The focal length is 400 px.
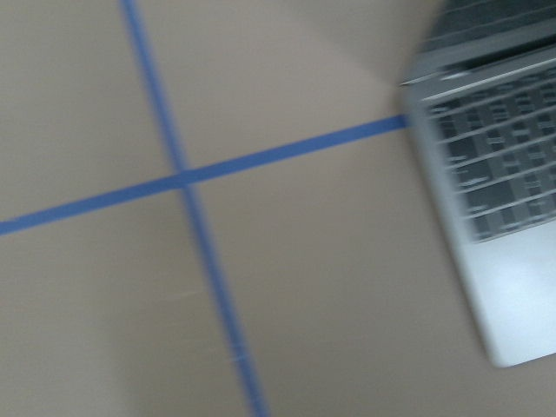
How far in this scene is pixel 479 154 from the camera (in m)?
0.294

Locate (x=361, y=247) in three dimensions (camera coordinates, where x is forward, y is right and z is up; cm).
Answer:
(30.1, 6.3, -2.8)

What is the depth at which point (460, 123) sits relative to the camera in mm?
293

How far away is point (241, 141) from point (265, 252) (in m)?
0.085

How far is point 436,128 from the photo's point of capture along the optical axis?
0.962ft

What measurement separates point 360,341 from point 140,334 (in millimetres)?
166

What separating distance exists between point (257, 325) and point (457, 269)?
155 mm

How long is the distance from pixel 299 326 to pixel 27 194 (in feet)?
0.744

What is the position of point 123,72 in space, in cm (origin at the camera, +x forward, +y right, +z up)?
(29.8, -11.4, 10.2)

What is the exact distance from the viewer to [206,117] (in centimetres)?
29.9

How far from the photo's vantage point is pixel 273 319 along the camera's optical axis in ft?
0.996

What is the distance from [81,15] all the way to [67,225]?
0.156 m

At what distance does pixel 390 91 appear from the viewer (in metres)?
0.297

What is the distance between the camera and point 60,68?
0.979 ft

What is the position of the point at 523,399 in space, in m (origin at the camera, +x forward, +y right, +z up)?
(0.304, 0.186, -0.143)

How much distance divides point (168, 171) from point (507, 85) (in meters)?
0.256

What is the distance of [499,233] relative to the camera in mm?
296

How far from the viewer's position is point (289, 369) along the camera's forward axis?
0.999 feet
